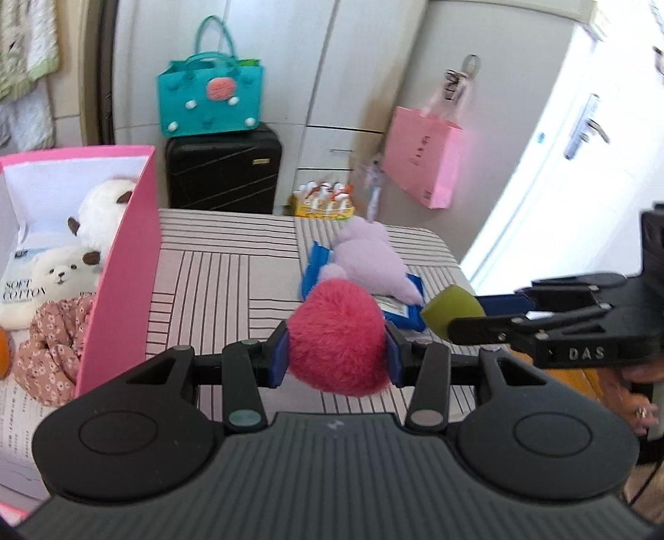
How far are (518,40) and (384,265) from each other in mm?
796

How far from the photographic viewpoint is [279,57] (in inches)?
33.71

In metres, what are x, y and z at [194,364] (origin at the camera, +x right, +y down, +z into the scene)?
(-0.045, 0.035, 0.088)

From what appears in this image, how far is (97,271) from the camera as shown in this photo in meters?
0.220

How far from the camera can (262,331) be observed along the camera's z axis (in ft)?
0.853

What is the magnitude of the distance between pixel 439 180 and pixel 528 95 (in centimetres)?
36.9

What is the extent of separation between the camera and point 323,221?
402mm

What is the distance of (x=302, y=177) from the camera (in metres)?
1.242

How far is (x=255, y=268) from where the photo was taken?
31.3cm

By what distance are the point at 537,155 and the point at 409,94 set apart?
596mm

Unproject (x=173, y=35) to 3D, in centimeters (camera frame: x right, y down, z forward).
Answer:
(-48.4, -66.5, 66.2)

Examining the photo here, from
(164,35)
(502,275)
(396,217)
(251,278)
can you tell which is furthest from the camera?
(396,217)

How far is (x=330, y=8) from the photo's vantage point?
778 millimetres

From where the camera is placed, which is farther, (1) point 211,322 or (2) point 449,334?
(1) point 211,322

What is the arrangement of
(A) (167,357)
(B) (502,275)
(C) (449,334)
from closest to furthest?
(A) (167,357)
(C) (449,334)
(B) (502,275)

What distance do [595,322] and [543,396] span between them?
0.377ft

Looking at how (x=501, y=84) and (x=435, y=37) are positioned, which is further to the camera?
(x=435, y=37)

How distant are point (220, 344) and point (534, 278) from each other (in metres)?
1.223

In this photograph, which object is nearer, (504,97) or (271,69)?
(504,97)

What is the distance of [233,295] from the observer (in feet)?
0.917

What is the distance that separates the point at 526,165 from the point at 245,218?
698mm

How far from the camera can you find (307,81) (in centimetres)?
95.4

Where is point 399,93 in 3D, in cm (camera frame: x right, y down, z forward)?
(26.3, -65.5, 110.4)
